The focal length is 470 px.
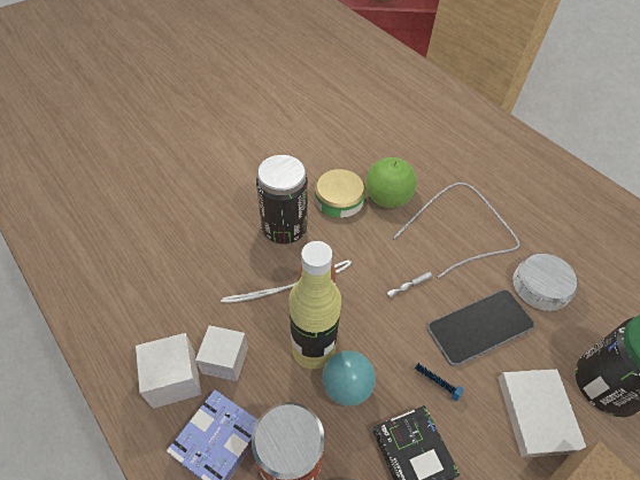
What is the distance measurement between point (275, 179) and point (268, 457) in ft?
1.160

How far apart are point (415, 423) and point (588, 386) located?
233mm

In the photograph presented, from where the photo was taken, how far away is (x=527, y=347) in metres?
0.659

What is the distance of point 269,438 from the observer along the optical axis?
47.6cm

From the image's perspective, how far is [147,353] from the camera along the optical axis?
0.576 meters

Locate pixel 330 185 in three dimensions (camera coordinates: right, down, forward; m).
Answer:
(0.017, -0.090, 0.781)

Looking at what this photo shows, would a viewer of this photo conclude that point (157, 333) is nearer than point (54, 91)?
Yes

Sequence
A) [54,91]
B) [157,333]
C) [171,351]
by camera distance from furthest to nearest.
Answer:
[54,91] > [157,333] > [171,351]

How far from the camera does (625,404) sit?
0.569 metres

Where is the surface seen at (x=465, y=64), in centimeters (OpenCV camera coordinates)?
(58.8, -70.6, 190.1)

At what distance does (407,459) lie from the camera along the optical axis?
543 millimetres

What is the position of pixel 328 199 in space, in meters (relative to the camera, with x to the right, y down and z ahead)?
(0.013, -0.066, 0.763)

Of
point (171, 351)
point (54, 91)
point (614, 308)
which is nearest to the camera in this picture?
point (171, 351)

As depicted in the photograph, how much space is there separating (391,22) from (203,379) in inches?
84.62

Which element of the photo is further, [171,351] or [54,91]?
[54,91]

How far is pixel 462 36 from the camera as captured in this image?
1.846 m

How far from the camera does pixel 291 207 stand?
26.60 inches

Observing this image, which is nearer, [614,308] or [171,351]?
[171,351]

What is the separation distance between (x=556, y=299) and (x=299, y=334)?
37.6cm

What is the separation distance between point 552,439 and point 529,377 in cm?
7.6

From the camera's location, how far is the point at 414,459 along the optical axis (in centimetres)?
54.4

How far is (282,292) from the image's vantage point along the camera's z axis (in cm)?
70.0

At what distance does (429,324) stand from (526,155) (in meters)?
0.425
